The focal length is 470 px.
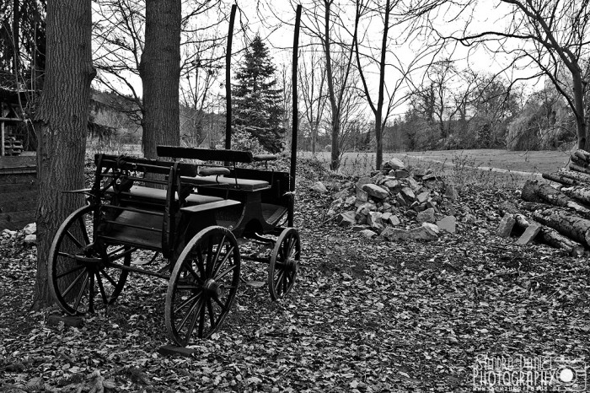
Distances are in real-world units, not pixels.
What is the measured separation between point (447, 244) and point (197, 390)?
5734 mm

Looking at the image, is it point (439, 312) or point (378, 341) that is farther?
point (439, 312)

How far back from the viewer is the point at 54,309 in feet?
13.6

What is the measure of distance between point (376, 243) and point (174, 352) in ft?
16.6

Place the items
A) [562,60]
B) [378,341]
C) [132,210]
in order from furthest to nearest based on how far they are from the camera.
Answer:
[562,60], [378,341], [132,210]

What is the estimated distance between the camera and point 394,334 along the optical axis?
4.46 m

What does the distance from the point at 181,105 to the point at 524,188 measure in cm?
1727

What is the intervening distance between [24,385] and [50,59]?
2737 mm

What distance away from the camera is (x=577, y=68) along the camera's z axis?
1184 cm

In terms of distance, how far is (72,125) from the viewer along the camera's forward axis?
4207 mm

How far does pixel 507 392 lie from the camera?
3.46 meters

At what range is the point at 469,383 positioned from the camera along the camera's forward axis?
356 centimetres

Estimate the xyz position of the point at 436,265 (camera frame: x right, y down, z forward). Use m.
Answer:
(2.00, 0.97, 6.72)

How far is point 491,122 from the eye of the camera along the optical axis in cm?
1355

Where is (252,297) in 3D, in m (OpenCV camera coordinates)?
(-0.45, 1.07, 5.03)

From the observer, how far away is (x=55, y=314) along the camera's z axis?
3.97 metres

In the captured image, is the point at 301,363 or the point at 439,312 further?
the point at 439,312

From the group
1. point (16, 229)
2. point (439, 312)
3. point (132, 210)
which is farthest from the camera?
point (16, 229)

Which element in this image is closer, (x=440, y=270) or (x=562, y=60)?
(x=440, y=270)

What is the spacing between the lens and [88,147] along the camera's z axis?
2139 cm

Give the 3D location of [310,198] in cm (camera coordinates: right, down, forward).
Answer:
(37, 5, 1128)

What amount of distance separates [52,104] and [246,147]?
1366 centimetres

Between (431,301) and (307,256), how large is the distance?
1.95m
